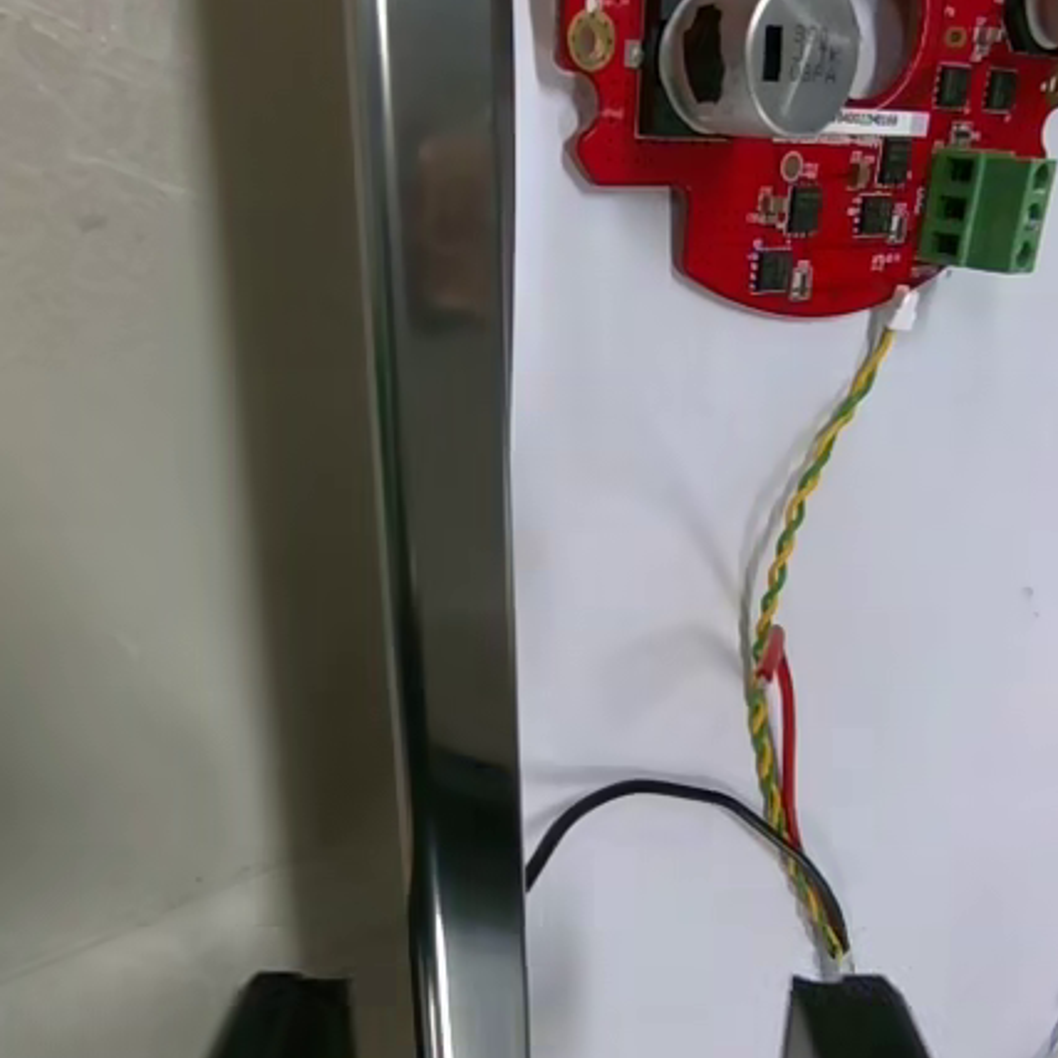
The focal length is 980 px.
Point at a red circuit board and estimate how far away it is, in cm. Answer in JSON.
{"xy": [724, 209], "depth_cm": 12.4}
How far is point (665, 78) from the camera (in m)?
0.112
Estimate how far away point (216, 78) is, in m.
0.091
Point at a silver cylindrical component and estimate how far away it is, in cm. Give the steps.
Pixel: (791, 53)
Opposite edges: (660, 53), (858, 53)
Apparent size = 858 - 660 = 198 px
Real size ≈ 2.2 cm
Distance = focal length · real size / apparent size = 980 · 2.2 / 198 = 10.9 cm
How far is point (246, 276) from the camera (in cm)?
9.7
